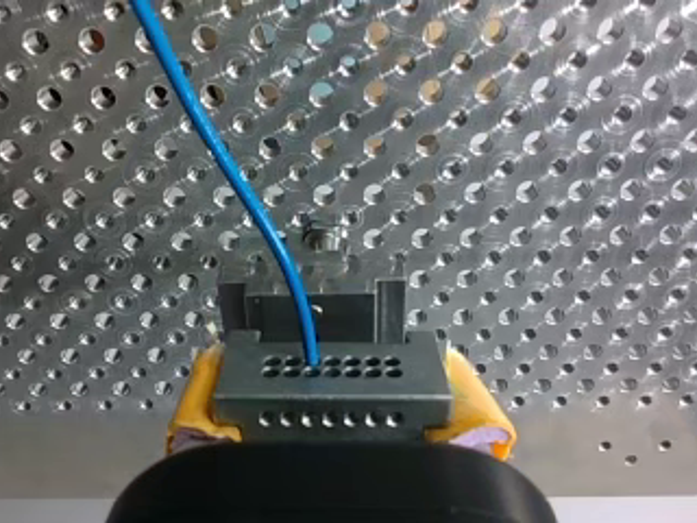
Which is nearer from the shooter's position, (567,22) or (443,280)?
(567,22)

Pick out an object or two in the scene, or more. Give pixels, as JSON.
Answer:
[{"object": "grey connector", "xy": [334, 382]}, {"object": "blue cable", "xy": [223, 153]}, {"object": "small metal fixture", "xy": [319, 301]}]

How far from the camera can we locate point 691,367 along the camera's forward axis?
1.025 feet

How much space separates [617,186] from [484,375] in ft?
0.35

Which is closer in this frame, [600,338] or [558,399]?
[600,338]

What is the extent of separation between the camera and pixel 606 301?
0.960 ft

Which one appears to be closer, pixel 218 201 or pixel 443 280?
pixel 218 201

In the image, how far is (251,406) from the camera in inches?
4.36

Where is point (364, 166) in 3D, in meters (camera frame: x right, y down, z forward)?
(0.006, -0.037, 0.258)

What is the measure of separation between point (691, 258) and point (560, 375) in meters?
0.08

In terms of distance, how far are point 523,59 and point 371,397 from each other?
0.17 meters

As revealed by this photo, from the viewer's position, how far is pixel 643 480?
35.1cm

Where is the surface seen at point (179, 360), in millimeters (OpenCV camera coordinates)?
(-79, 47, 305)

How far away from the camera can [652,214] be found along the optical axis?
0.892ft

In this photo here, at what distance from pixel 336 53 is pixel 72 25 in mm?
93

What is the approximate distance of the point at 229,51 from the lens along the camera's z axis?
235 millimetres

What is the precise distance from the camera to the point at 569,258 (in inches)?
11.05

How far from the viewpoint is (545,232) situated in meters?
0.28
